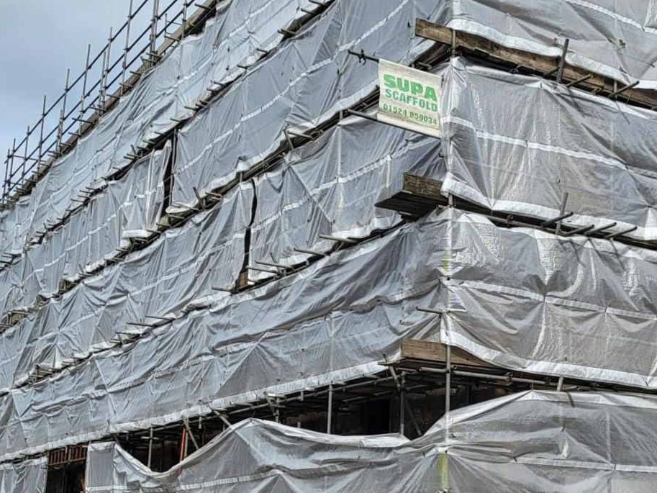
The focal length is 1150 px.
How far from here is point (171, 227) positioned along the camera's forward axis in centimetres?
2480

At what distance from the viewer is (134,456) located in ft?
81.9

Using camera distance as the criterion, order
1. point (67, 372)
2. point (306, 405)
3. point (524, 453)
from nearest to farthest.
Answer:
point (524, 453)
point (306, 405)
point (67, 372)

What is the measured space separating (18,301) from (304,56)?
58.9 feet

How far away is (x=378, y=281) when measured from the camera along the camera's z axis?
16.4 metres

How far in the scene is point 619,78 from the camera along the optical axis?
17.1 m

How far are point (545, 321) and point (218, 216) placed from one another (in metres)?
8.31

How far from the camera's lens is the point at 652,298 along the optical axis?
16.4 meters

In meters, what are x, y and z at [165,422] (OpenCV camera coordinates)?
(-2.99, 3.26, 21.94)

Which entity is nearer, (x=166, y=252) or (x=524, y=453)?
(x=524, y=453)

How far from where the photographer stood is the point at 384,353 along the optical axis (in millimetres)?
15641

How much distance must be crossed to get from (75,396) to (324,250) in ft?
38.0

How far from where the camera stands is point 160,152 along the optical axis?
1017 inches

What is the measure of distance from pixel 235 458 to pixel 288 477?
186 centimetres

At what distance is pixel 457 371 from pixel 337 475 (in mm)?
2488

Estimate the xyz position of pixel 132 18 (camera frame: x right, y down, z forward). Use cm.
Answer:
(-498, -588, 3086)

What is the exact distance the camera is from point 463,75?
625 inches

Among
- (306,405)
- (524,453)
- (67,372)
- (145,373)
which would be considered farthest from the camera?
(67,372)

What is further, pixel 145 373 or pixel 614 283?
pixel 145 373

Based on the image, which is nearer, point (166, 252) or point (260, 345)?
point (260, 345)

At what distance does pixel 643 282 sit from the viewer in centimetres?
1633

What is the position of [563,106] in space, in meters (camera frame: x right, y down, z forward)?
(3.40, -2.05, 16.51)

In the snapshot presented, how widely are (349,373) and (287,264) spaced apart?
10.4 feet
